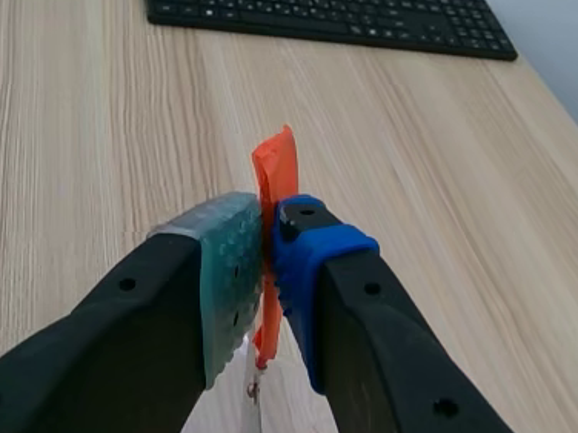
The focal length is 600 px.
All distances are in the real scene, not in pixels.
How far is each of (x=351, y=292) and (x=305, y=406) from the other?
0.262 m

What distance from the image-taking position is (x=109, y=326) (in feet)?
0.259

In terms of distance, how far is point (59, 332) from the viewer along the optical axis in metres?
0.077

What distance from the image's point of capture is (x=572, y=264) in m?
0.470

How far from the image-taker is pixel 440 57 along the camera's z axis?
2.075 feet

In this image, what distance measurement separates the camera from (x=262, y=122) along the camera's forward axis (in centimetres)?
48.6

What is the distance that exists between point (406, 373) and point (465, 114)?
53.8cm

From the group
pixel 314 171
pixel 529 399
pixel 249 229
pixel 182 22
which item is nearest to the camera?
pixel 249 229

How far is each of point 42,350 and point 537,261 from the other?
1.472 ft

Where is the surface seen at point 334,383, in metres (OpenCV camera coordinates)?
(0.007, 0.027, 0.098)

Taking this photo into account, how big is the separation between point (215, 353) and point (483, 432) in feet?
0.198

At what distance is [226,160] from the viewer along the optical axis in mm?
445

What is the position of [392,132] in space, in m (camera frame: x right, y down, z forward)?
(0.091, -0.073, 0.522)

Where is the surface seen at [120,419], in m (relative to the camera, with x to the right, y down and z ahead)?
(-0.022, 0.027, 0.082)

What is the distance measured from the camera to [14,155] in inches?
15.66

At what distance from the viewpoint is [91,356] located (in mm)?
74

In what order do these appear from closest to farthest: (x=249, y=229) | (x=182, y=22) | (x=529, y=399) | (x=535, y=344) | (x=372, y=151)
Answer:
(x=249, y=229), (x=529, y=399), (x=535, y=344), (x=372, y=151), (x=182, y=22)

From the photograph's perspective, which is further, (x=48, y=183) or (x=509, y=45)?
(x=509, y=45)

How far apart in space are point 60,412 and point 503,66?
675 mm

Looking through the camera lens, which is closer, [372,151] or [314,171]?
[314,171]

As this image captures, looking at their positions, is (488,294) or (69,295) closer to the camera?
(69,295)

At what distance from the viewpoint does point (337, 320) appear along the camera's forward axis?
9.2 cm

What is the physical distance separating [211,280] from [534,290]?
1.273 ft
